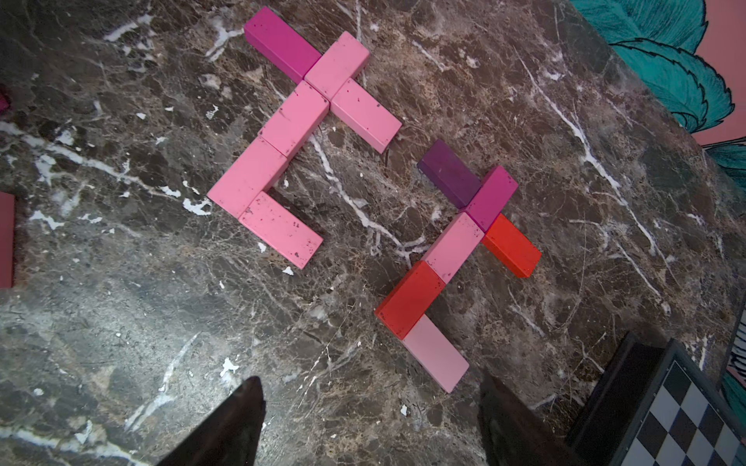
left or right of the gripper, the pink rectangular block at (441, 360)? Right
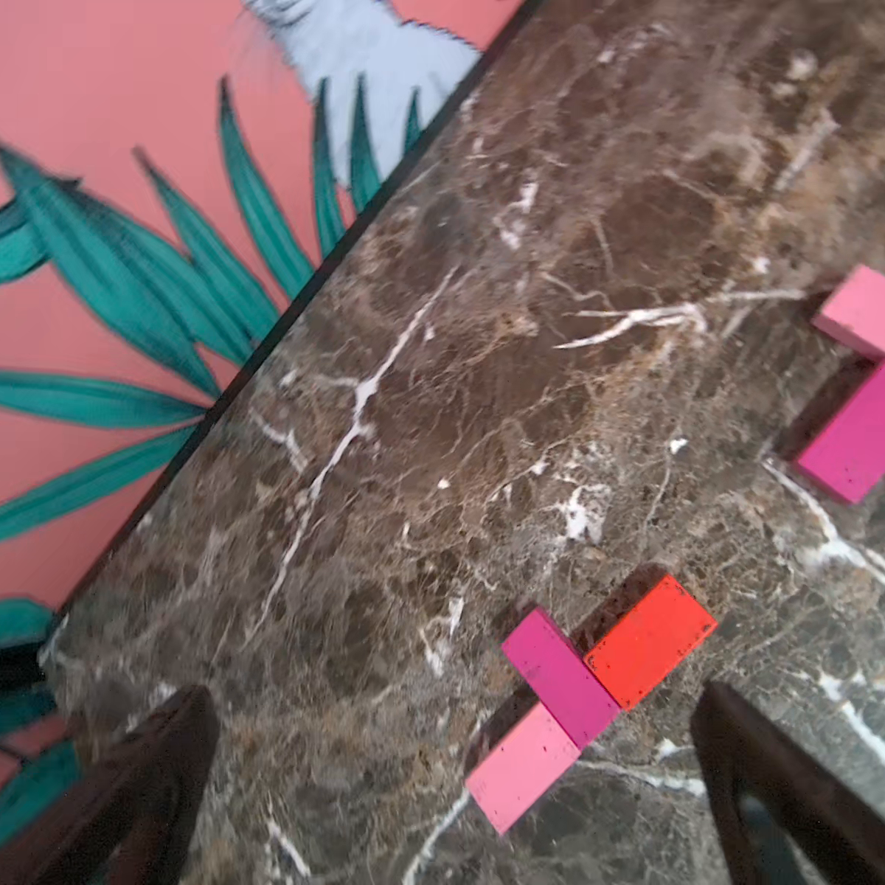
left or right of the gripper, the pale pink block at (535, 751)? Right
